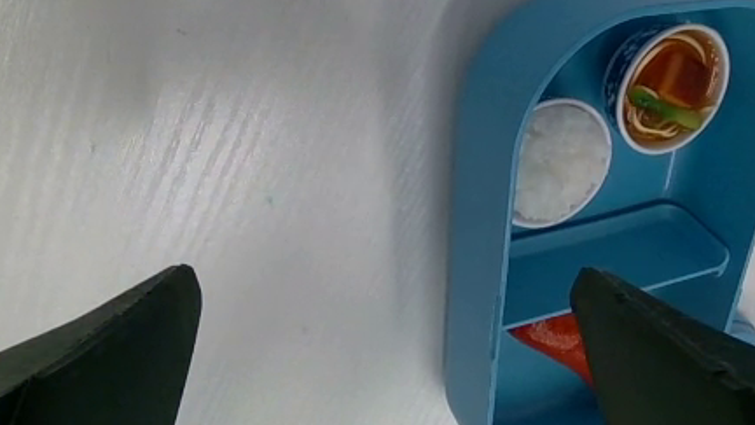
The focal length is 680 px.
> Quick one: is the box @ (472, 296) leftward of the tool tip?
no
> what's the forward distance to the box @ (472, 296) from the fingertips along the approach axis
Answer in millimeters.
Roughly 37 mm.
